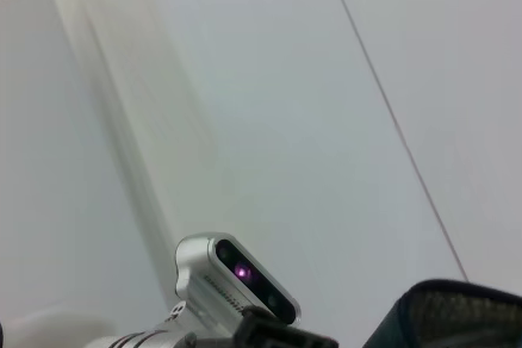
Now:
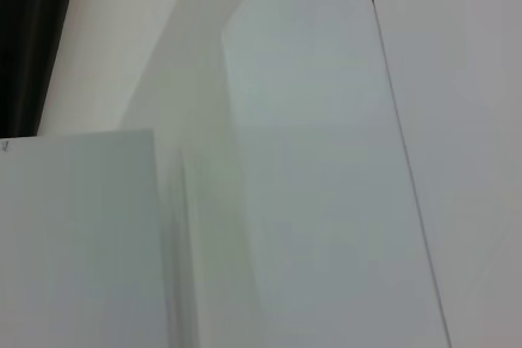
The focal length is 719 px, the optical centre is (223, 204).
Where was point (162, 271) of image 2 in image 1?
[95, 122]
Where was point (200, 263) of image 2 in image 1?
[132, 103]
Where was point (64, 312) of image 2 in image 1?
[14, 180]
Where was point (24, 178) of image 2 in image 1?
out of view
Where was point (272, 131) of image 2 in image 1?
out of view
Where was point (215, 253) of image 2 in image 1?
[144, 88]
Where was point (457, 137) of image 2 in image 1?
out of view
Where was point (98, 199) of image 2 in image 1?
[14, 68]
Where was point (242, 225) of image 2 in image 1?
[166, 52]
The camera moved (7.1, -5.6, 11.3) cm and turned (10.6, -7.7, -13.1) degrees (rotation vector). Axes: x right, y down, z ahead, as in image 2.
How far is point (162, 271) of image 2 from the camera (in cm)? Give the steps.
Same point in image 1: (95, 122)
Lens distortion: small
With the camera's turn undone = (95, 122) rotated by (-10.6, 7.7, 13.1) degrees = (199, 239)
Parallax in x = 199 - 162 = 37 px
Pixels from centre = 199 - 223 = -24 px
Depth = (focal length * move right - pixels from centre * move ahead) / parallax = (719 * 7.1 - (-24) * 11.3) / 37 = (5104.9 - (-271.2)) / 37 = 5376.1 / 37 = 145.3 cm
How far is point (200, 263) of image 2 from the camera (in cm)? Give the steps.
Same point in image 1: (132, 103)
Lens distortion: small
With the camera's turn undone = (132, 103) rotated by (-10.6, 7.7, 13.1) degrees = (239, 229)
Parallax in x = 239 - 200 = 39 px
Pixels from centre = 239 - 223 = 16 px
Depth = (focal length * move right - pixels from centre * move ahead) / parallax = (719 * 7.1 - 16 * 11.3) / 39 = (5104.9 - 180.8) / 39 = 4924.1 / 39 = 126.3 cm
